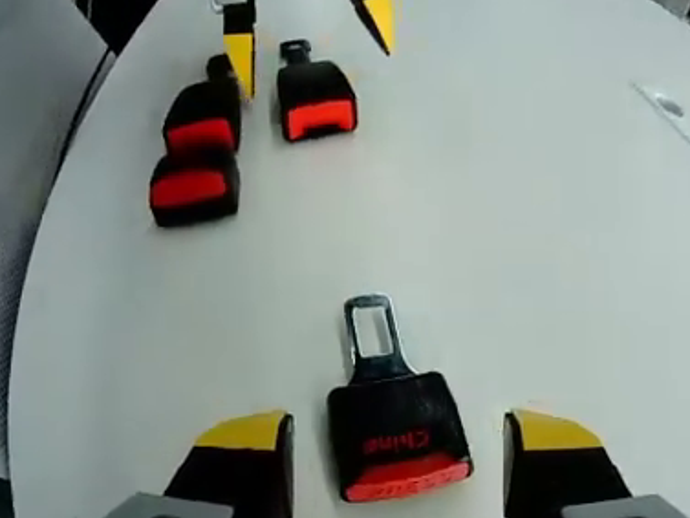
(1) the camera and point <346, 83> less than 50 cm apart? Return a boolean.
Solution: true
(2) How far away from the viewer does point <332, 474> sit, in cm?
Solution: 14.9 cm
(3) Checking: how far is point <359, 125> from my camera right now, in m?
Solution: 0.277 m
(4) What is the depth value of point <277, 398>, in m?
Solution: 0.169 m
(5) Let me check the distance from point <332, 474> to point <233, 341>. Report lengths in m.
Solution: 0.080 m
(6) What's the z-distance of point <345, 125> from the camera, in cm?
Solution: 25.2 cm
